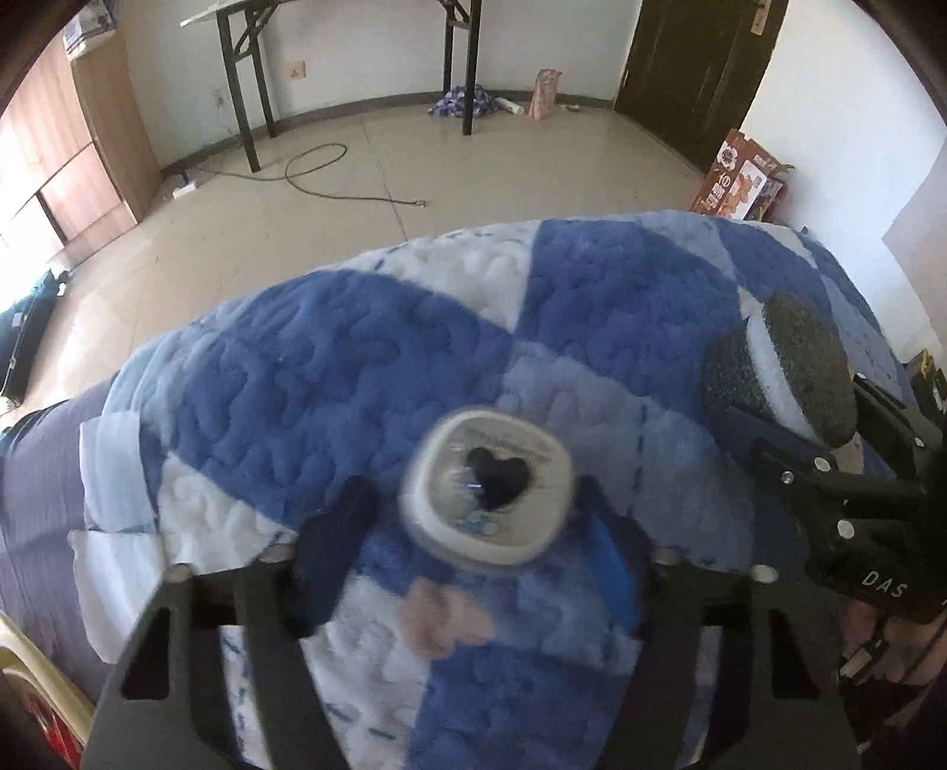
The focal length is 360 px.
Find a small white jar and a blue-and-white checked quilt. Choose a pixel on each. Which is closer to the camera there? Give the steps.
Small white jar: at (488, 483), depth ≈ 8.6 cm
Blue-and-white checked quilt: at (332, 368), depth ≈ 12.5 cm
Comparison: 8.6 < 12.5
Closer: small white jar
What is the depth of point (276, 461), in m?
0.114
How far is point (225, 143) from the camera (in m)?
1.075
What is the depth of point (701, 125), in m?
1.063
